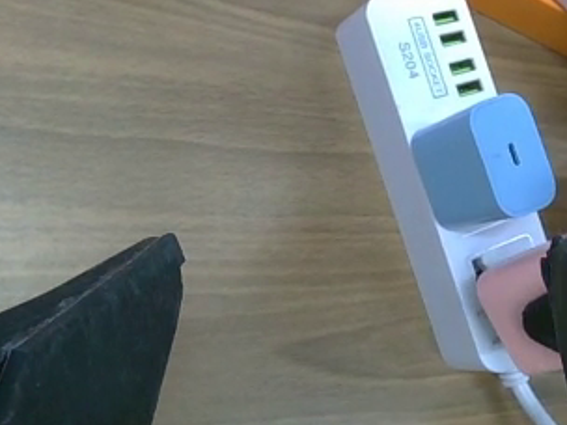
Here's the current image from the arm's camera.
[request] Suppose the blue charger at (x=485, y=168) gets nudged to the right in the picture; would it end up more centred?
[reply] no
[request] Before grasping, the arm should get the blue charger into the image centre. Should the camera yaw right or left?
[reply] right
